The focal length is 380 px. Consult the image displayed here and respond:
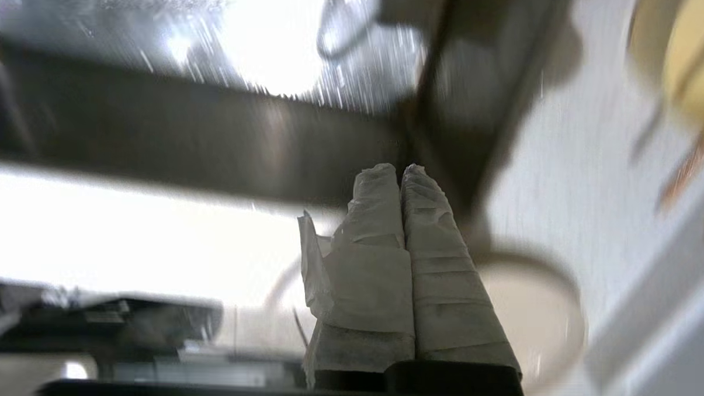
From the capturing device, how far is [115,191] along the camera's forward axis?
0.843 ft

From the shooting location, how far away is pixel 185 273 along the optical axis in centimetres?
29.5

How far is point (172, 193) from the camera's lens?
268mm

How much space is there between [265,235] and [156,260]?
8.4 centimetres

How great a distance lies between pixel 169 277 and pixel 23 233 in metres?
0.099

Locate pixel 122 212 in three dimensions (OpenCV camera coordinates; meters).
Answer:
(-0.159, 0.010, 0.264)

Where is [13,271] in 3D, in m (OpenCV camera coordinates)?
(-0.253, 0.055, 0.284)

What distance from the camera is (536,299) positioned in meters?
0.316

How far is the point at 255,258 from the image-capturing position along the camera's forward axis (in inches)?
11.68

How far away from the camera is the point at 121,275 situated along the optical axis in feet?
0.955

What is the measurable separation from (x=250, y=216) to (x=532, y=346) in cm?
27.3

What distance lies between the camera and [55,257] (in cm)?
27.9

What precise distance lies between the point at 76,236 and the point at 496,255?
0.314 m

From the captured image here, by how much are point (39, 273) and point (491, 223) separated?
34.8 centimetres

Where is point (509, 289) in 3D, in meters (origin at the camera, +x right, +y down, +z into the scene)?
(0.132, 0.076, 0.310)

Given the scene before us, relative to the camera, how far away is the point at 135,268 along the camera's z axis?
0.946ft

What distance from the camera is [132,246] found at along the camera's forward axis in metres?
0.278
